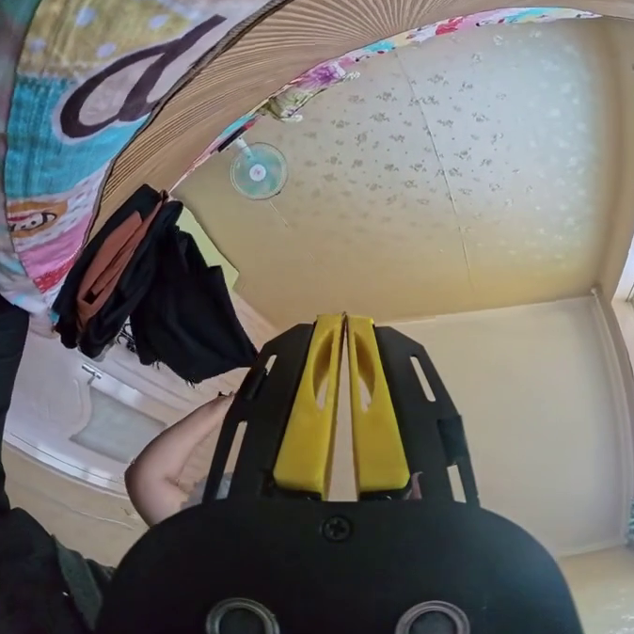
Q: Which of the spot at pixel 454,388 and the spot at pixel 263,329 is at the front, depth-wise?
A: The spot at pixel 454,388
Q: So how far away from us is the spot at pixel 198,226 in this picture? Give it in meters. No need to be exact.
A: 2.2 metres
Q: Find which of the spot at pixel 470,227 and the spot at pixel 452,308 lies farther from the camera.
A: The spot at pixel 452,308
Q: how far between the spot at pixel 243,300 and the spot at pixel 470,227
Give it in meters. No need to be exact.
A: 2.5 metres
Q: Let me know the depth of the spot at pixel 243,300. Give it in meters. No need to be exact.
A: 3.1 metres
Q: If I'm looking through this camera, how far away is the spot at pixel 577,383? Give it in meters. No need to be exact.
A: 1.7 metres
Q: Kindly provide the distance between the spot at pixel 263,329 and the spot at pixel 454,388. Give it in meters. No need to be exact.
A: 2.3 metres
